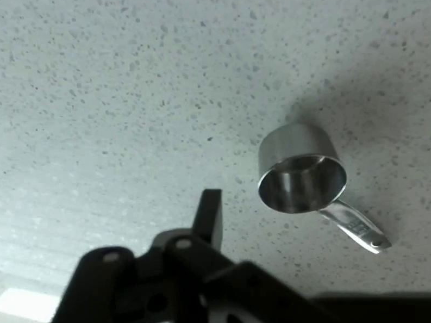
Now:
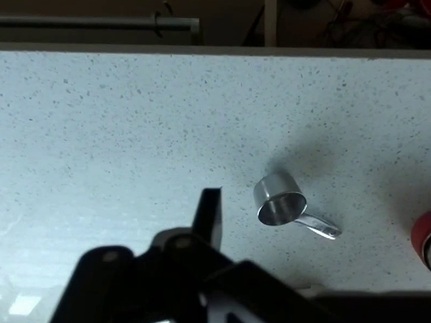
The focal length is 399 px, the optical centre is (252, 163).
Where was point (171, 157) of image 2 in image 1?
[136, 75]
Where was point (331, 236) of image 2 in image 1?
[374, 248]
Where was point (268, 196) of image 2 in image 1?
[281, 158]
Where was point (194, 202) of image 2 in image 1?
[164, 158]
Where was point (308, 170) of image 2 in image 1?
[358, 128]
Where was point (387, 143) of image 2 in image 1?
out of view
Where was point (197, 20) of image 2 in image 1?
out of view
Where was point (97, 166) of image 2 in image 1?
[19, 76]
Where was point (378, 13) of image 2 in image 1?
out of view
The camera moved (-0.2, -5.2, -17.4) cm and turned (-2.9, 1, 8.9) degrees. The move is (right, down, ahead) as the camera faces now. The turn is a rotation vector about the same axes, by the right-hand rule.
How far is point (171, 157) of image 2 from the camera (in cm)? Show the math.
In image 1: (136, 75)
Lens distortion: small
Corrected for the turn = (136, 75) rotated by (2.9, -1, -8.9) degrees = (113, 73)
Parallax in y = 73 − 157 = -84 px
Pixels from centre = 73 − 163 = -90 px
Depth = (focal length × move down − pixels from centre × move ahead) / parallax = (399 × (-5.2) − (-90) × (-17.4)) / (-84) = (-2074.8 − 1566) / (-84) = -3640.8 / (-84) = 43.3 cm
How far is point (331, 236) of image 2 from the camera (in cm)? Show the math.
In image 1: (374, 248)
Lens distortion: small
Corrected for the turn = (374, 248) rotated by (2.9, -1, -8.9) degrees = (375, 208)
Parallax in x = 375 − 331 = 44 px
Pixels from centre = 375 − 252 = 123 px
Depth = (focal length × move right − pixels from centre × move ahead) / parallax = (399 × (-0.2) − 123 × (-17.4)) / 44 = (-79.8 − (-2140.2)) / 44 = 2060.4 / 44 = 46.8 cm
